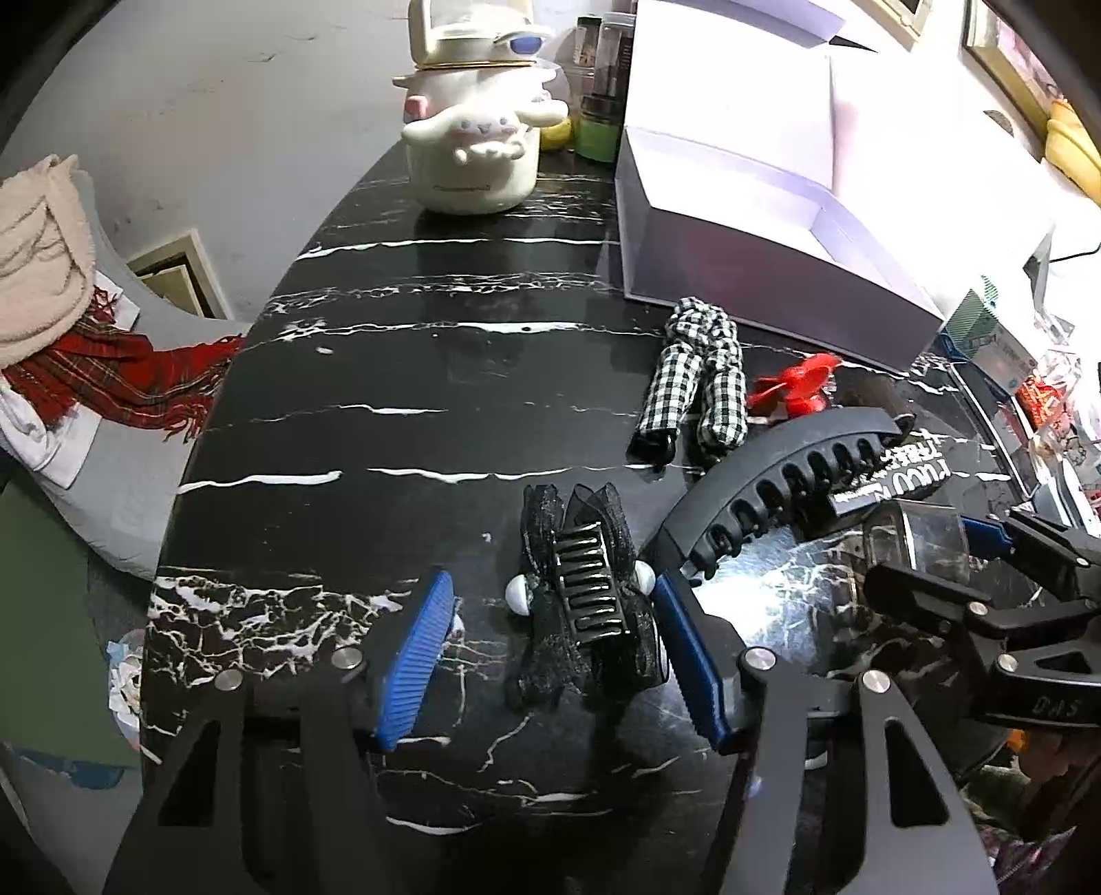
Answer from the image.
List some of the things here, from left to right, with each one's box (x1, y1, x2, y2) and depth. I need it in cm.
white cartoon ceramic pot: [394, 63, 568, 214], 19.0 cm
black claw hair clip: [506, 484, 668, 708], 9.8 cm
checkered fabric hair tie: [630, 297, 747, 467], 16.9 cm
red hair clip: [747, 353, 841, 419], 16.4 cm

